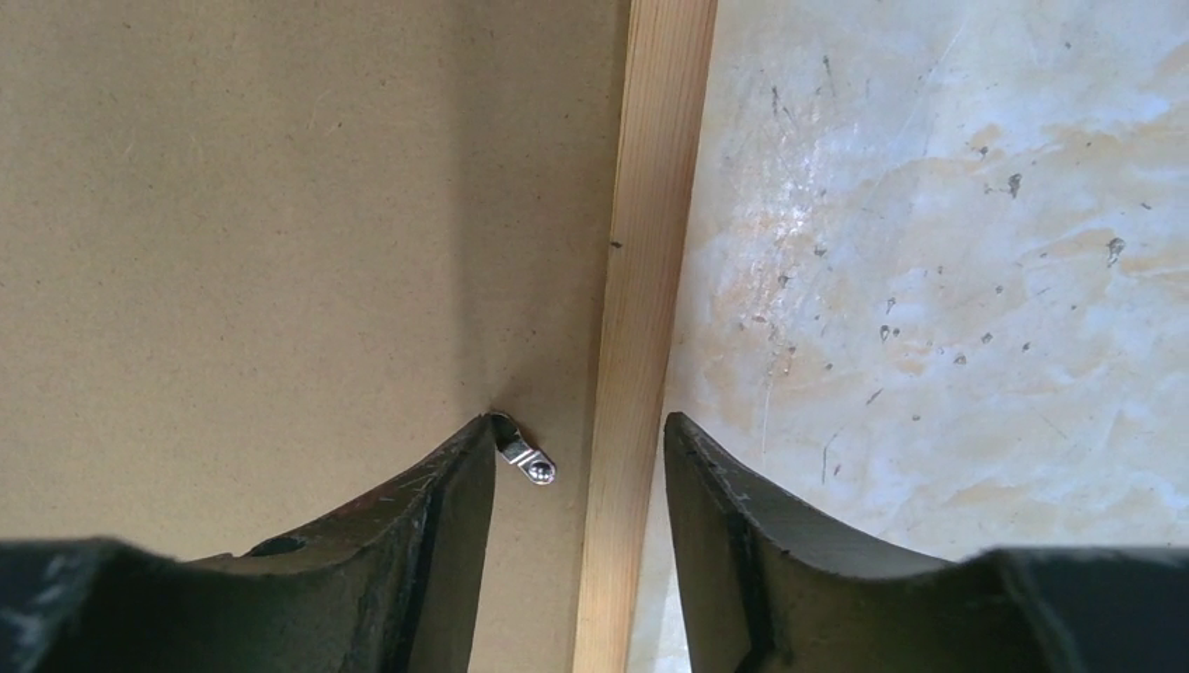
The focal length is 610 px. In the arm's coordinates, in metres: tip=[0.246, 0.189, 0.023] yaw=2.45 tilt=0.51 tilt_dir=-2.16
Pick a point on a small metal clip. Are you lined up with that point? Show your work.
Small metal clip: pixel (522, 454)
Spot straight below the gripper: (580, 410)
Offset right in the picture ~ -0.015 m
Offset up in the picture ~ -0.013 m
Picture right, in the arm's axes = (cos(yaw), sin(yaw)) = (cos(2.45), sin(2.45)) = (-0.770, 0.638)
Picture up, in the arm's axes = (-sin(yaw), cos(yaw)) = (-0.638, -0.770)
Move = offset right * picture right + offset up * picture up = -0.015 * (-0.770, 0.638) + (-0.013) * (-0.638, -0.770) = (0.020, 0.000) m
Target = tip + move = (0.246, 0.189) + (0.020, 0.000) = (0.266, 0.189) m
Distance to move = sqrt(0.020**2 + 0.000**2) = 0.02000 m
Lined up (within 0.02 m)? 0.02000 >= 0.02, so no
